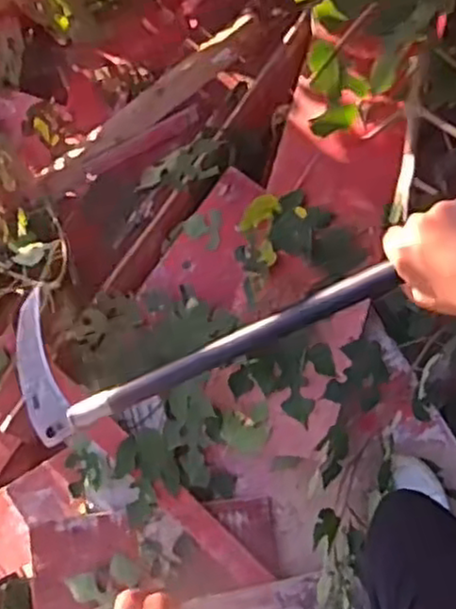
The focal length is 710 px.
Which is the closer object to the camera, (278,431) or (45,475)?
(278,431)

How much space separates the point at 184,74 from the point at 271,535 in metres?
0.995

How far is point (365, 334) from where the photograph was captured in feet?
4.411

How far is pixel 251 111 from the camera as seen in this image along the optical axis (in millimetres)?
1540

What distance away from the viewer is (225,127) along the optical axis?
1.498m

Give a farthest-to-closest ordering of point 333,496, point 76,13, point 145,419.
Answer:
point 76,13 → point 145,419 → point 333,496

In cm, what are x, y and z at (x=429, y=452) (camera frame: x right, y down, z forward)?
(38.3, 28.2, 132.7)

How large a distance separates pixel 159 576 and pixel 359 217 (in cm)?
80.2

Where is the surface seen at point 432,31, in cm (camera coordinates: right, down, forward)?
(23.4, -31.0, 81.1)

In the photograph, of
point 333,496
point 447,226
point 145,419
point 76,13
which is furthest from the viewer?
point 76,13

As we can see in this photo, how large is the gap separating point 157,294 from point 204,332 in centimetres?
19.9

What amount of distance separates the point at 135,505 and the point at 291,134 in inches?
31.99

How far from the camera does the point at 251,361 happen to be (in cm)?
136.8

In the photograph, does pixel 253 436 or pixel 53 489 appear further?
pixel 53 489

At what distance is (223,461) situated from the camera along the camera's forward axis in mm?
1400

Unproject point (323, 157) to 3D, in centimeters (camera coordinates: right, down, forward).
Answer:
(19.0, -28.9, 140.3)

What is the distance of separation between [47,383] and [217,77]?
106.9 centimetres

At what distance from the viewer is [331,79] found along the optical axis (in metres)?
0.919

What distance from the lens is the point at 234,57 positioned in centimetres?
156.3

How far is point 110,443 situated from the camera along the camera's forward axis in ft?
4.445

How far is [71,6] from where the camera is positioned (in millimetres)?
1759

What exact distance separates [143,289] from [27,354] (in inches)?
28.87

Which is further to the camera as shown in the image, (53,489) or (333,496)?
(53,489)
